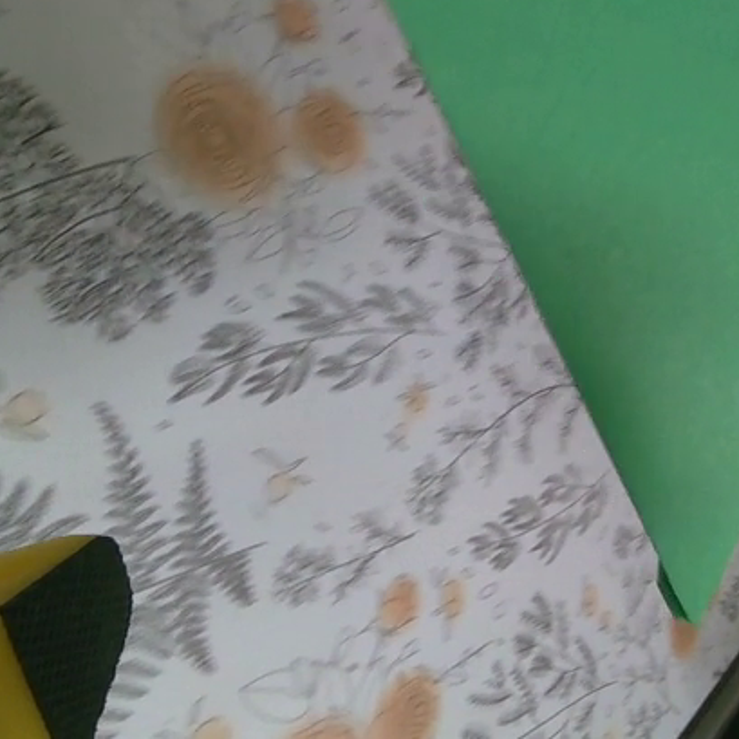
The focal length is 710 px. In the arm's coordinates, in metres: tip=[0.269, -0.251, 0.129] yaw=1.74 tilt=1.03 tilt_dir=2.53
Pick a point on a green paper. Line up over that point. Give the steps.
Green paper: pixel (664, 188)
Where the gripper would land: (94, 516)
Offset right in the picture ≈ 0.017 m
Offset up in the picture ≈ 0.051 m
Picture right, in the arm's axes = (cos(yaw), sin(yaw)) = (cos(1.74), sin(1.74)) = (-0.168, 0.986)
Picture up, in the arm's axes = (-sin(yaw), cos(yaw)) = (-0.986, -0.168)
Move = offset right × picture right + offset up × picture up = 0.017 × (-0.168, 0.986) + 0.051 × (-0.986, -0.168) = (-0.053, 0.008) m
New position = tip + move = (0.269, -0.251) + (-0.053, 0.008) = (0.216, -0.243) m
Distance to move = √((-0.053)² + 0.008²) = 0.054 m
Lined up before the move (within 0.02 m)? 0.054 ≥ 0.02, so no
